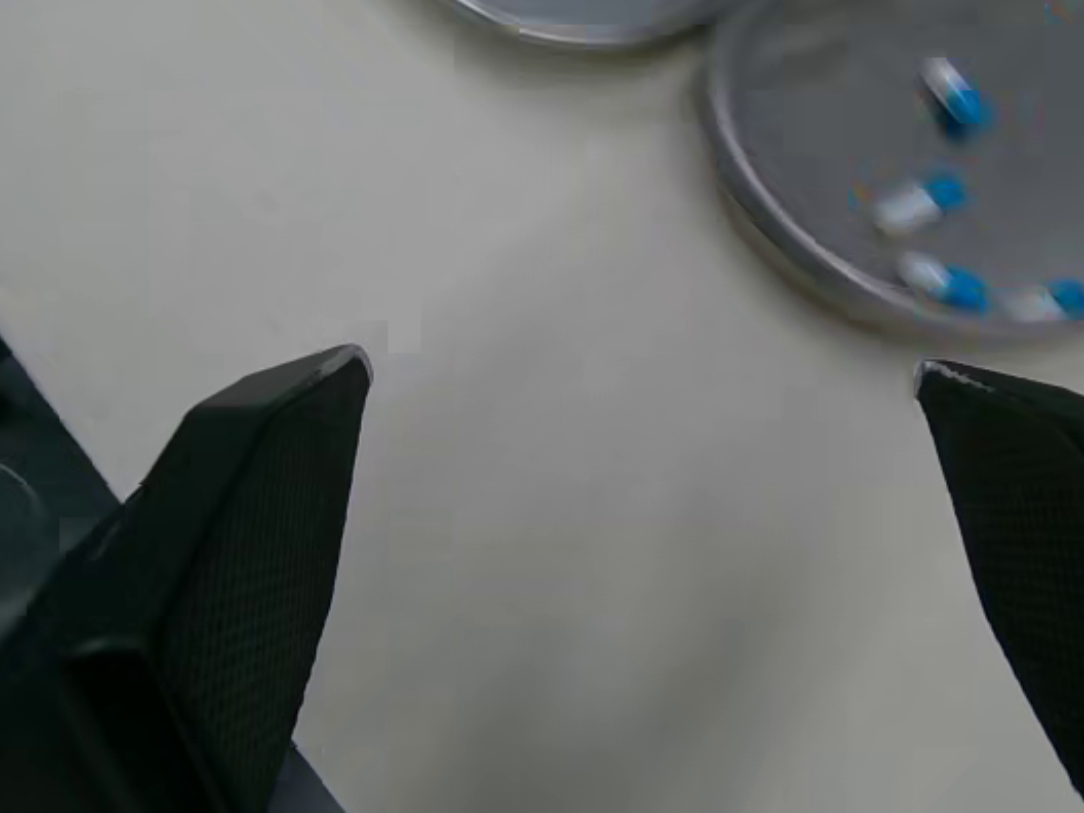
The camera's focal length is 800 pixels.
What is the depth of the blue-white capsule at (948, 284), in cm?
17.7
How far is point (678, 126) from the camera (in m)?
0.202
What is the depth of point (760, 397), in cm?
17.7
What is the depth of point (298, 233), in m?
0.184
